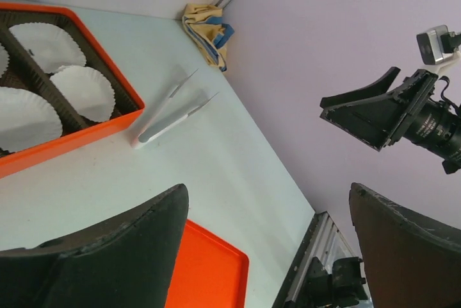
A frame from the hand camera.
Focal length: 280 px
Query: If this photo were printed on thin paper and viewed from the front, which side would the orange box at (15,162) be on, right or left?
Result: left
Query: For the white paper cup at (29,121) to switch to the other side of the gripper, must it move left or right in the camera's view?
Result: right
